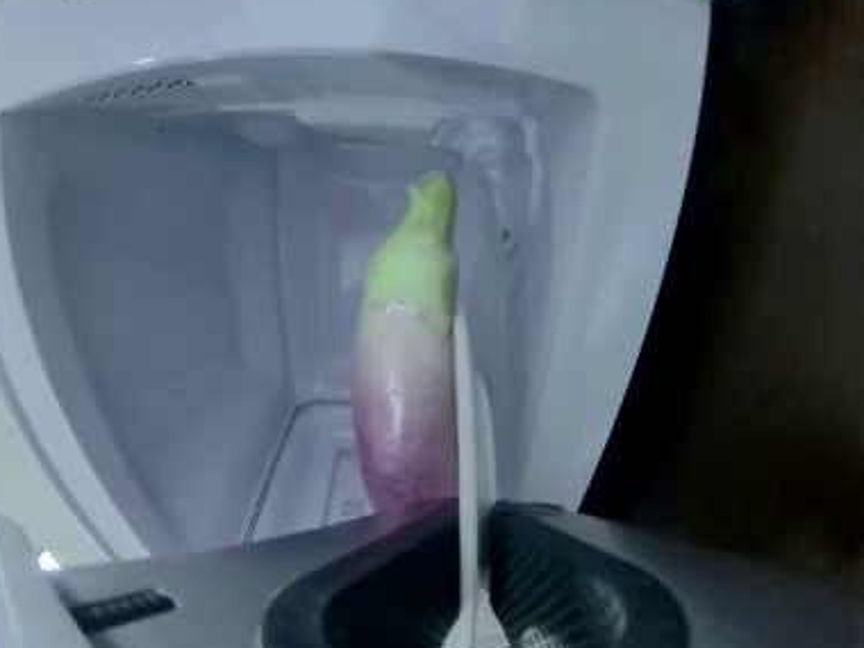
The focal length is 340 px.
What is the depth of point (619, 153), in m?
0.077
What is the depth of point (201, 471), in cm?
17.6
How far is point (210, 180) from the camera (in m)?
0.177
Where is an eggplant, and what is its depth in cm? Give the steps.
Position in the image: (405, 355)
Edges: (358, 347), (453, 347)
Size in pixels = 453 − 358 = 95 px
True size ≈ 3.3 cm
Distance = focal length × true size / size in pixels = 340 × 3.3 / 95 = 11.8 cm
